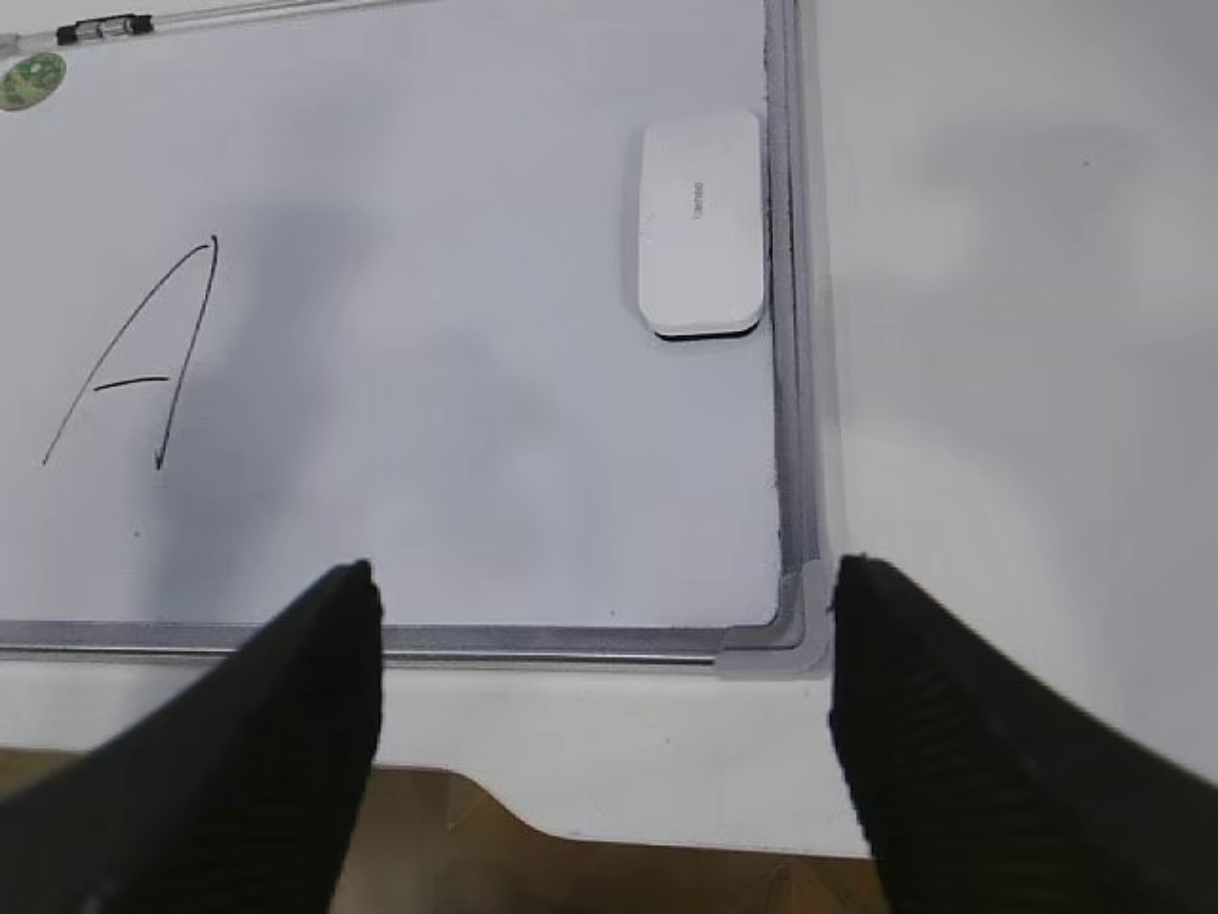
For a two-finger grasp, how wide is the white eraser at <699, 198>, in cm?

Approximately 6.0 centimeters.

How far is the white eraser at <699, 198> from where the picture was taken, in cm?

Approximately 46.7 centimeters.

